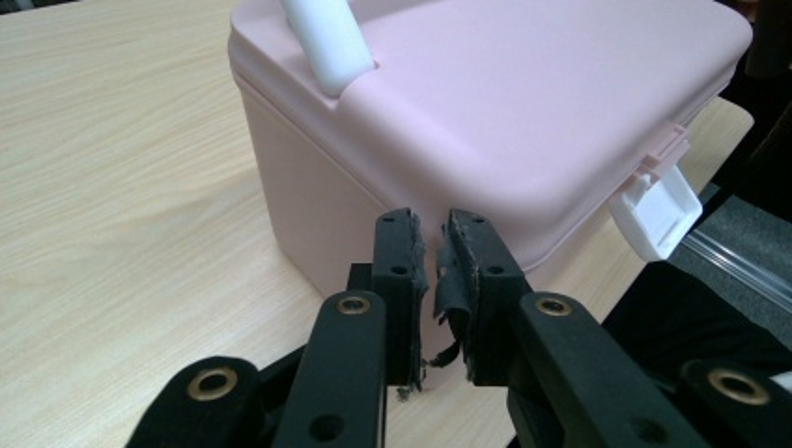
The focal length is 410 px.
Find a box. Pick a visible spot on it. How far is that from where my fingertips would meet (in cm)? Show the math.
Where the fingertips would meet: at (430, 250), depth: about 11.4 cm
Box: at (525, 101), depth: about 12.8 cm
Ahead = object depth - fingertip depth = 12.8 - 11.4 = 1.4 cm
Right of the fingertips: about 3.2 cm
Down from the fingertips: about -4.6 cm
Total distance = sqrt(ahead^2 + right^2 + down^2) = sqrt(1.4^2 + 3.2^2 + (-4.6)^2) = 5.8 cm
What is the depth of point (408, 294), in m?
0.078
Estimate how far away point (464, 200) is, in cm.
9.6
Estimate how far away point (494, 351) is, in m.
0.079
